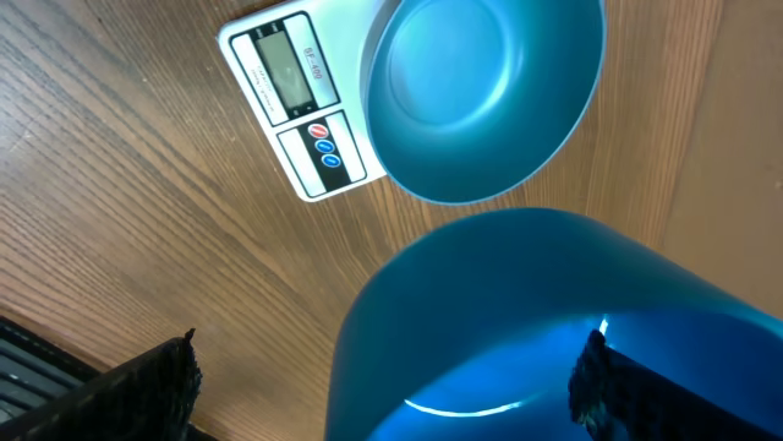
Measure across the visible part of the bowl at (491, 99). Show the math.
Real size ≈ 15.7 cm
Edge pixels: (367, 102), (589, 102)
Apparent size = 589 - 367 = 222 px
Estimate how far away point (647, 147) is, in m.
0.51
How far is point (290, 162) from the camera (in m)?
0.32
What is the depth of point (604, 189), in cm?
52.6
